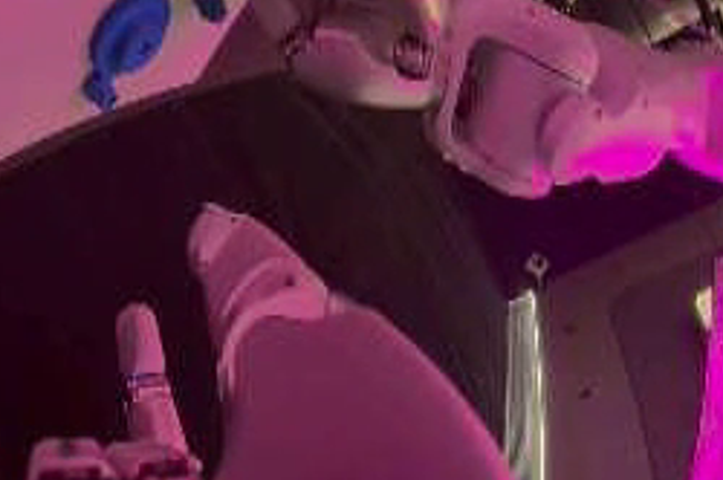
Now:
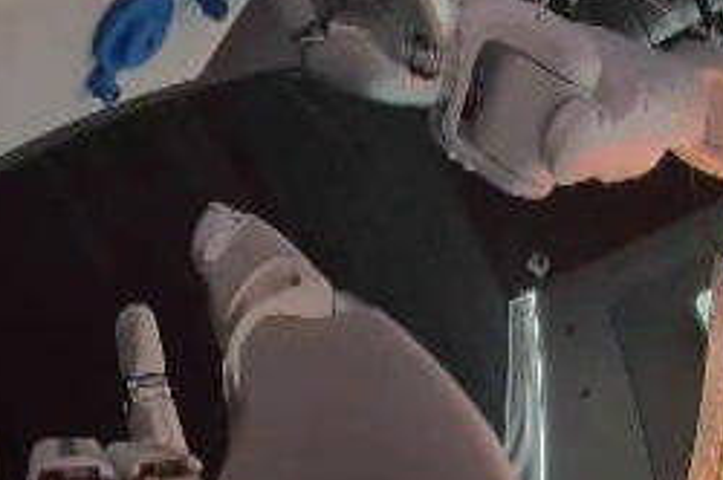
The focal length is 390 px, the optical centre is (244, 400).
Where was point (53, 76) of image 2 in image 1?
[49, 81]
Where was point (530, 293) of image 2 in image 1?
[529, 293]
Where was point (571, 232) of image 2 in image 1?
[570, 232]
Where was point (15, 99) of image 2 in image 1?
[11, 105]
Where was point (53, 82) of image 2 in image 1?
[49, 87]
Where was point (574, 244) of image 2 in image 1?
[573, 244]
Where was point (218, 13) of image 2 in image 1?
[216, 15]
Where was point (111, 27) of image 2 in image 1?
[106, 31]
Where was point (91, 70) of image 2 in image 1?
[87, 75]
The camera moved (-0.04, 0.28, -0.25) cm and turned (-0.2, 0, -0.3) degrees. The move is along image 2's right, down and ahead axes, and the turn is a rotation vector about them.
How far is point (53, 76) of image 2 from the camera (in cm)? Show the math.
Same point in image 1: (49, 81)
Lens distortion: too large to triangulate
Depth ≈ 20.4 cm
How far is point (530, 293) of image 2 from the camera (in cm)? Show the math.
Same point in image 1: (529, 293)
Lens distortion: too large to triangulate
Depth ≈ 213.3 cm
